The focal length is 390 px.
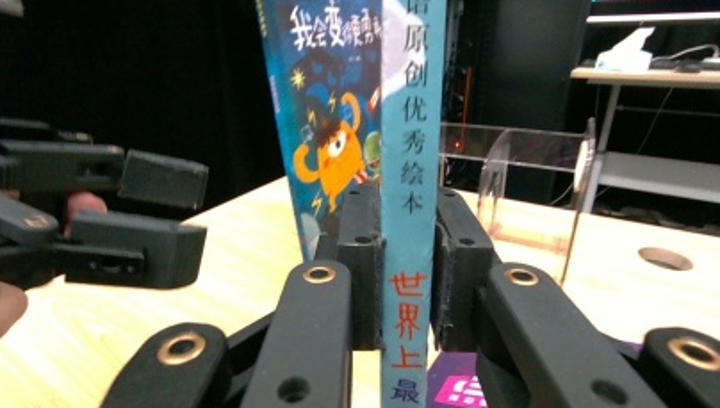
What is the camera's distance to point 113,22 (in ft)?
3.42

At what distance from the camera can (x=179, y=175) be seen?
0.21 meters

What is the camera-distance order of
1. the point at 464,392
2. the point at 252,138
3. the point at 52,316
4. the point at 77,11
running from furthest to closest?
the point at 252,138 → the point at 77,11 → the point at 52,316 → the point at 464,392

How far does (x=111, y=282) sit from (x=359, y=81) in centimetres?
33.3

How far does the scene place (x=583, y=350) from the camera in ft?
0.18

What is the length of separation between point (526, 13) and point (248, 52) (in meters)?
1.15

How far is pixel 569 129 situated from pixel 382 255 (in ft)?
5.69

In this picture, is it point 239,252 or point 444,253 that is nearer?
point 444,253

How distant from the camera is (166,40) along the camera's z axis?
116.6cm

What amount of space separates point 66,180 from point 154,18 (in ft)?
3.89

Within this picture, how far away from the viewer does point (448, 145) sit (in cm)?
47.5

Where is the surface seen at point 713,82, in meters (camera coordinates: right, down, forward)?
(1.014, -0.348, 1.084)

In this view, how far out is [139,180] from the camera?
200mm

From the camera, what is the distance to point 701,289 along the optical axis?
0.36 m

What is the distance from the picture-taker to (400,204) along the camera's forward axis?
0.08 m

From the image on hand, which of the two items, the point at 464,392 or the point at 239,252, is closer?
the point at 464,392

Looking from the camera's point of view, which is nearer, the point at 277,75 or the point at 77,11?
the point at 277,75

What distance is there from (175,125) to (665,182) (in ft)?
6.22

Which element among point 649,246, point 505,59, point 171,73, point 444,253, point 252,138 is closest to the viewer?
point 444,253

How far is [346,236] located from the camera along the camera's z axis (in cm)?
8.1

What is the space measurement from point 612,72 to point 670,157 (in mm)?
668

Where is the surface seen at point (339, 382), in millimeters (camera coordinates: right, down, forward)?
(-3, 22, 48)

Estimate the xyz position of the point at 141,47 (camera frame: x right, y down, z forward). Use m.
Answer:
(-0.626, -0.450, 1.111)
